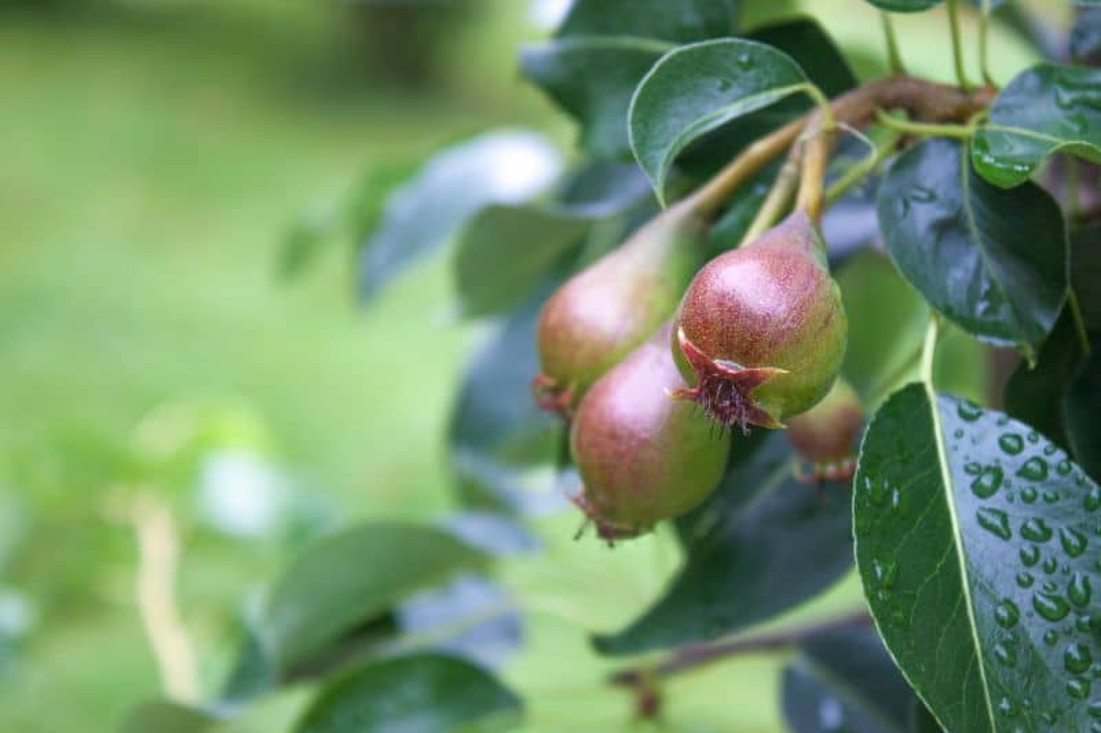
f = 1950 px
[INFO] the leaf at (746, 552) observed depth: 38.0 centimeters
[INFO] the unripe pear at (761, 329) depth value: 28.8 centimeters
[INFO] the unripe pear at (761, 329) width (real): 2.5 centimeters
